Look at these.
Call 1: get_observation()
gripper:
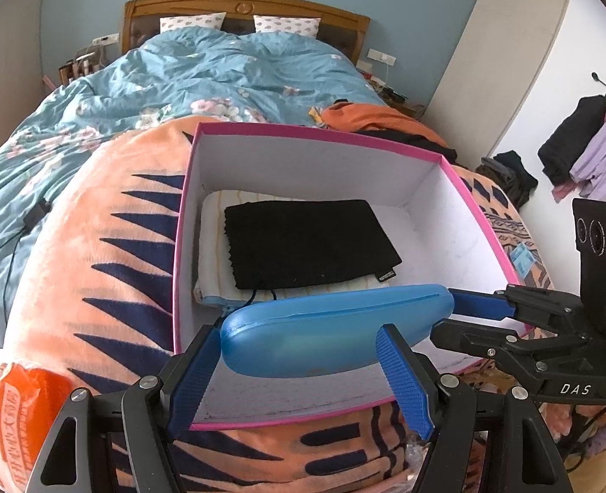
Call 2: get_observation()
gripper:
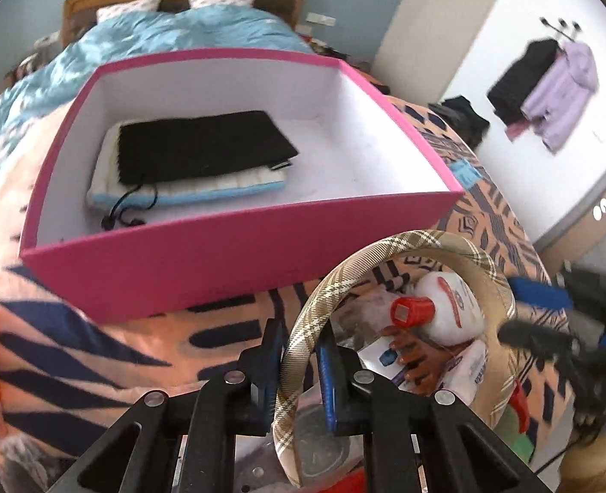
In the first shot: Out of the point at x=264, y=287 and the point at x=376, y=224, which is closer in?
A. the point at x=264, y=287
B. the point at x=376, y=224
A
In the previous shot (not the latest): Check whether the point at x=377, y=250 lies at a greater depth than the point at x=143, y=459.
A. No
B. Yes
B
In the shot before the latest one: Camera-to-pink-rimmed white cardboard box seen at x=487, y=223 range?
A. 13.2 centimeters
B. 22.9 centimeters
B
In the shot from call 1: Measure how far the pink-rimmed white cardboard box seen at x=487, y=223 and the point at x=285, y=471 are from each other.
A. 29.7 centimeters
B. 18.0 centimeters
A
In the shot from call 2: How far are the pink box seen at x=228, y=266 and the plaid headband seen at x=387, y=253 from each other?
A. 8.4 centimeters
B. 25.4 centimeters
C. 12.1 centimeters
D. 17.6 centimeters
A
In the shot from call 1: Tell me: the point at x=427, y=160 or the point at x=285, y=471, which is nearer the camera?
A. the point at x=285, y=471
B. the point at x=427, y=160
A
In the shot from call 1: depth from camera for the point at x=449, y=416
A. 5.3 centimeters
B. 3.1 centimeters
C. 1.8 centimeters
A
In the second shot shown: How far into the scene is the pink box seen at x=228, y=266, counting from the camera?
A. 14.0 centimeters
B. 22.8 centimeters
A
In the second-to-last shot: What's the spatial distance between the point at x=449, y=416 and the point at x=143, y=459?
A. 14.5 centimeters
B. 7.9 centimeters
B
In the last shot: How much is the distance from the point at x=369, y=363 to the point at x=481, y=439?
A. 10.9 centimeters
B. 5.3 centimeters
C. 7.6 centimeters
A
